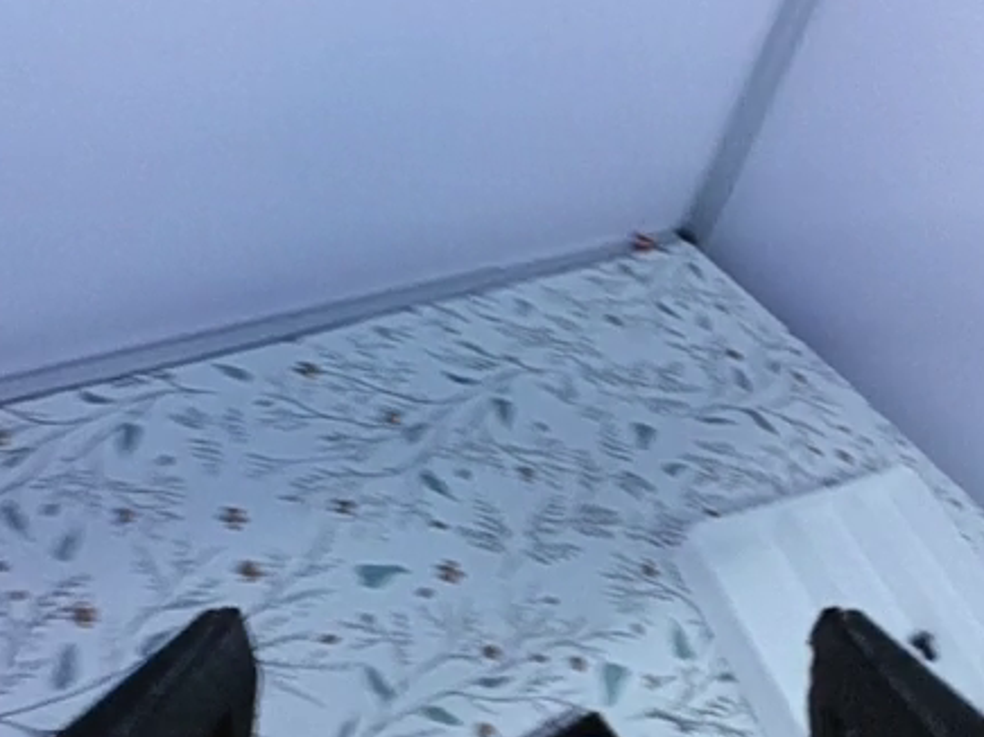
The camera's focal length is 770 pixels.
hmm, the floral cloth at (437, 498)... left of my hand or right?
The answer is left.
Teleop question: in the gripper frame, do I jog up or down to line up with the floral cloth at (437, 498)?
It's down.
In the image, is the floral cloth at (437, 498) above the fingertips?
Yes.
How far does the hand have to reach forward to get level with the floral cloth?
Roughly 330 millimetres.
